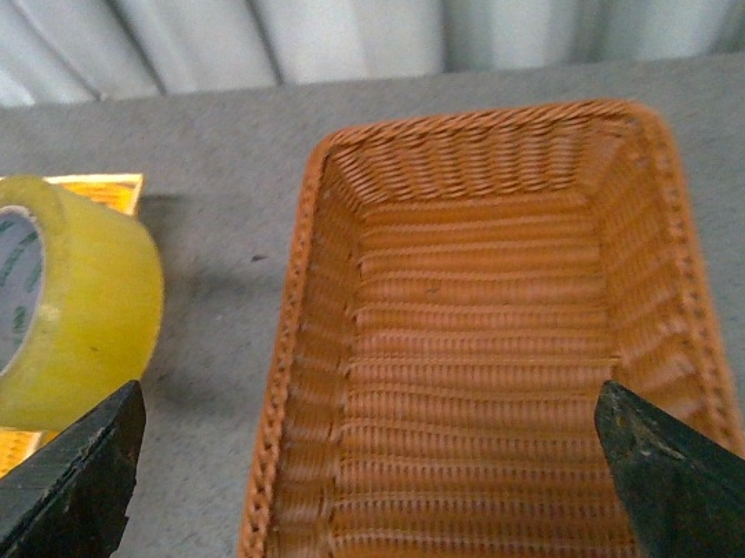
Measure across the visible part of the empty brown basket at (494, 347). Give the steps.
Real span ≈ 24.0 cm
Edges: (275, 348), (722, 348)
Span in the image = 722 - 275 = 447 px
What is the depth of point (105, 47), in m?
0.563
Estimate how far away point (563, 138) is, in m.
0.391
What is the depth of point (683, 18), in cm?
44.7
